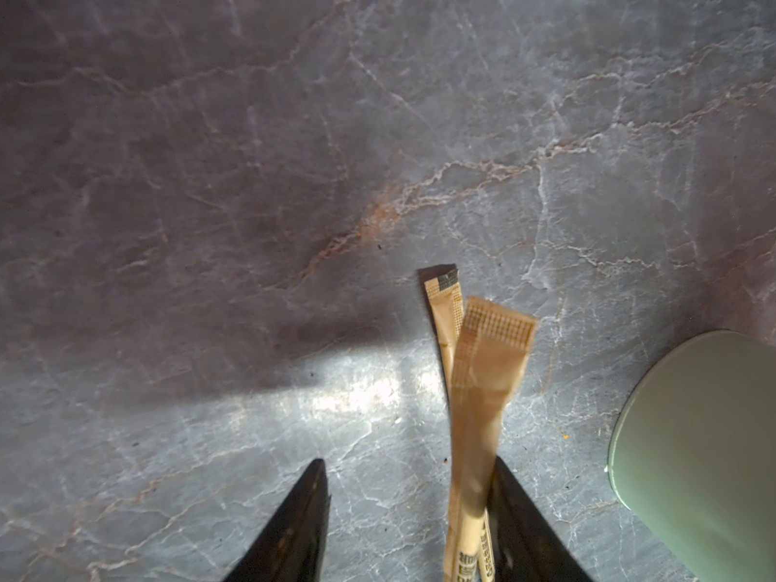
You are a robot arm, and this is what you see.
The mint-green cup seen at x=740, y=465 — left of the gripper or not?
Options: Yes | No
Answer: No
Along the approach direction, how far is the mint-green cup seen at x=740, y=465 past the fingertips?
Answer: 0.6 inches
